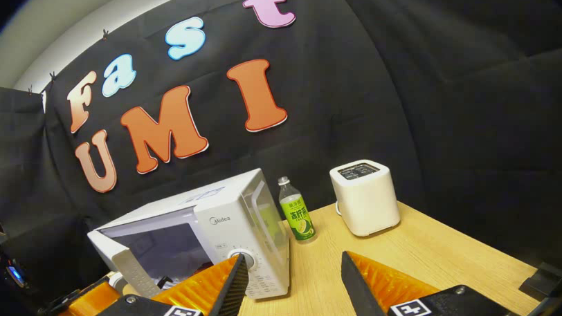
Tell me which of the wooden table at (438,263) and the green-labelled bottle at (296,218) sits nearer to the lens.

the wooden table

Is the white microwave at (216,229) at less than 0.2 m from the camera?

no

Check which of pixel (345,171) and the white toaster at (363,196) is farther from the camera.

pixel (345,171)

